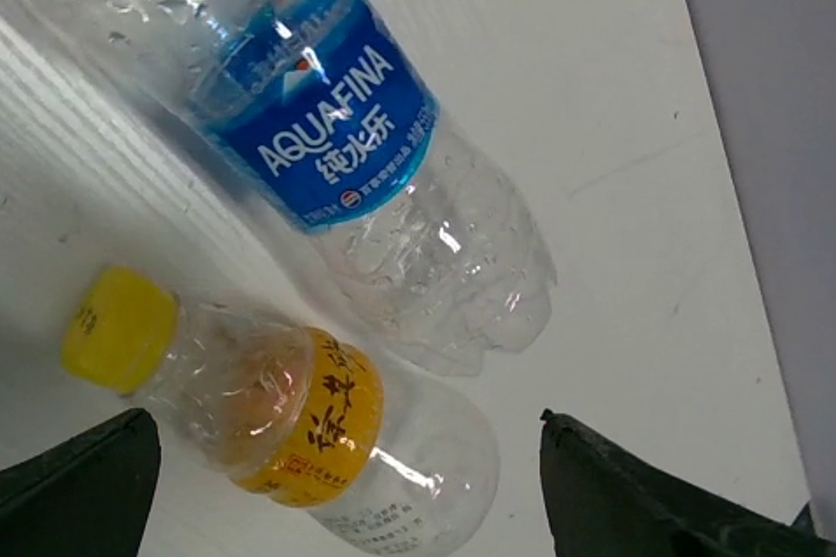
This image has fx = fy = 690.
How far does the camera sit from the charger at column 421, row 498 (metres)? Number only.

not found

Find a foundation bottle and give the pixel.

not in this picture

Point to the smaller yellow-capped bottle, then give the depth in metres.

column 298, row 430, 0.196 m

